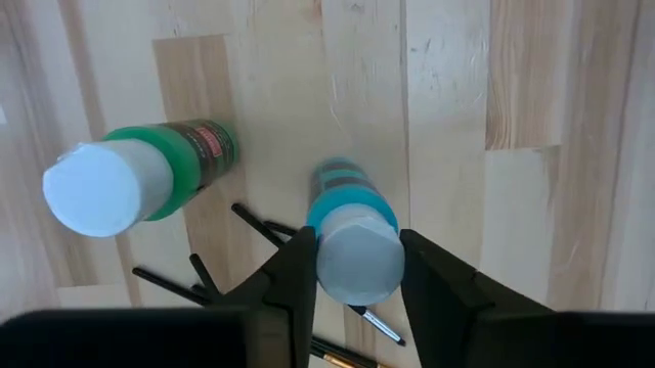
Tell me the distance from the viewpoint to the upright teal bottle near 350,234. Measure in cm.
Somewhere near 9.2 centimeters.
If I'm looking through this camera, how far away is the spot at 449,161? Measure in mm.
Around 190 millimeters.
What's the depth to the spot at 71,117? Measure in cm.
Somewhere near 18.1 centimeters.
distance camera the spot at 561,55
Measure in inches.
About 7.0 inches.
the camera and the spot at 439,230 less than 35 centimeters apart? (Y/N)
Y
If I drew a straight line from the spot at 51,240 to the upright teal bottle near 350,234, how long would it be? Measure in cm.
Somewhere around 20.3 centimeters.
